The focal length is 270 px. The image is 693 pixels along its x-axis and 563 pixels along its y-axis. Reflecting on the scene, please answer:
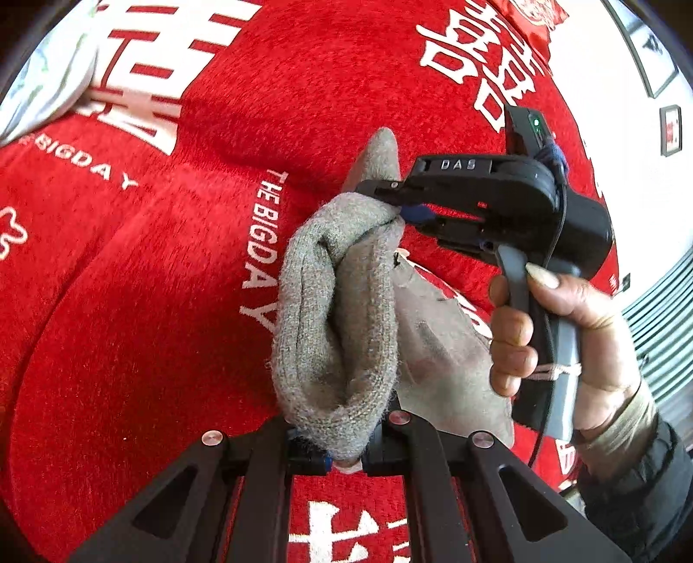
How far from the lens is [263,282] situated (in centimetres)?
23.2

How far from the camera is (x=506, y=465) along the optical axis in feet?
0.167

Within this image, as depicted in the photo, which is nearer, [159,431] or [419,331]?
[159,431]

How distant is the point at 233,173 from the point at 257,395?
12.73 inches

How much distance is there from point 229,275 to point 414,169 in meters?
0.168

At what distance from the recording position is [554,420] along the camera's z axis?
0.099 meters

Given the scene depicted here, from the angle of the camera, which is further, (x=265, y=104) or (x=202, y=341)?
(x=265, y=104)

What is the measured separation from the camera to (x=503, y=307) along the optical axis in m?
0.136

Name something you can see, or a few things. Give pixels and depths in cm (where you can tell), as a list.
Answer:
- small grey knit garment (341, 312)
- red blanket (129, 325): 13.5 cm
- radiator (662, 312)

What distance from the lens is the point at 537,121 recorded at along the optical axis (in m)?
0.114

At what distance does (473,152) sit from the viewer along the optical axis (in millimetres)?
348

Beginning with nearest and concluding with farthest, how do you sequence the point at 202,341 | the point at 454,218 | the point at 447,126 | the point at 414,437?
the point at 414,437 < the point at 202,341 < the point at 454,218 < the point at 447,126

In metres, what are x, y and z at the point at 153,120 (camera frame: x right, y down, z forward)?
(-0.297, -0.265, 0.256)

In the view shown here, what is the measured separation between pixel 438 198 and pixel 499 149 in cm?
34.3

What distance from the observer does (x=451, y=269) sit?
0.488 m

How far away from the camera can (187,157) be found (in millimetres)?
310

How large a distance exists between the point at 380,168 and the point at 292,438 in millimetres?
195

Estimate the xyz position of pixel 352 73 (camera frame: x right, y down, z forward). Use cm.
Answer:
(0.5, -29.6, 26.6)
